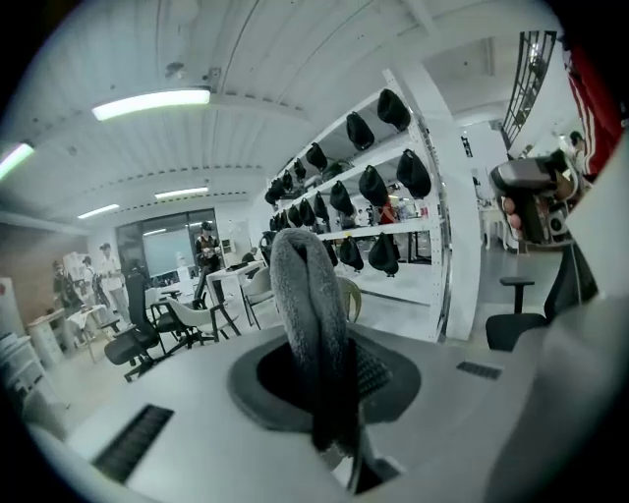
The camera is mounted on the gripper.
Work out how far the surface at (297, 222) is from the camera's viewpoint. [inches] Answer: 62.9 inches.
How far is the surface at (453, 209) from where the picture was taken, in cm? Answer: 83.6 centimeters.
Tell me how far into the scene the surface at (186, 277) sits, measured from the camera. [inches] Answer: 139.2 inches.
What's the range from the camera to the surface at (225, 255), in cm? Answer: 424.6 centimeters.
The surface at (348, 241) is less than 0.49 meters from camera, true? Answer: No.
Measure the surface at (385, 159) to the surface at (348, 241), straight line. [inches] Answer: 23.3 inches.
